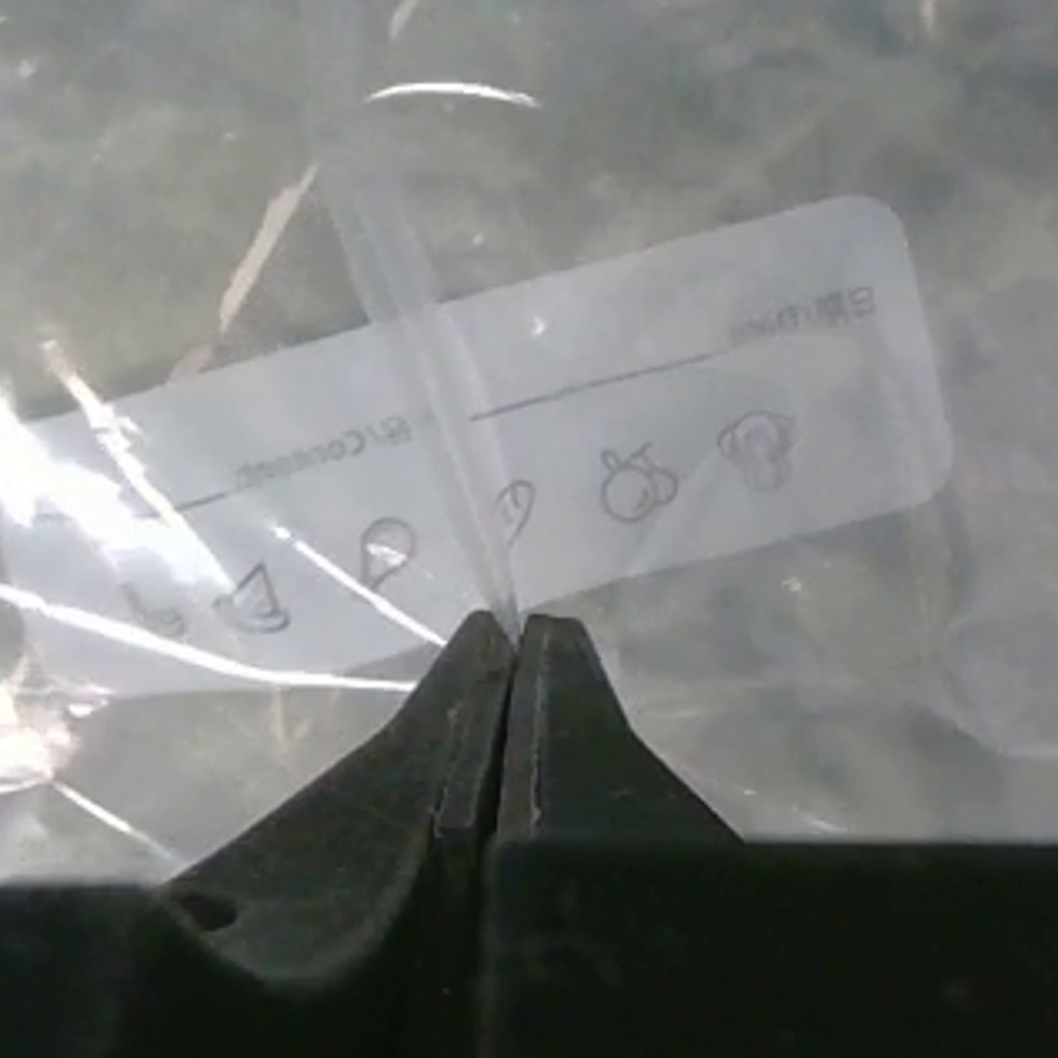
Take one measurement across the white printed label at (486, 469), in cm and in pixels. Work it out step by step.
Physical size ≈ 12.1 cm
Endpoints: (8, 573), (935, 372)
Size in the image = sqrt((935 - 8)^2 + (573 - 372)^2) = 949 px
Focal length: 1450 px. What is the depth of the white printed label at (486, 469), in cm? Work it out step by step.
Distance = focal length * physical size / size in the image = 1450 * 12.1 / 949 = 18.5 cm
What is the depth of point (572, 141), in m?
0.17
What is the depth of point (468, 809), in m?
0.09
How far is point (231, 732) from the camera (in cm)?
19.4
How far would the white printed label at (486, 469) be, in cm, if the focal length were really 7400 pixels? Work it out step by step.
Distance = focal length * physical size / size in the image = 7400 * 12.1 / 949 = 94.4 cm
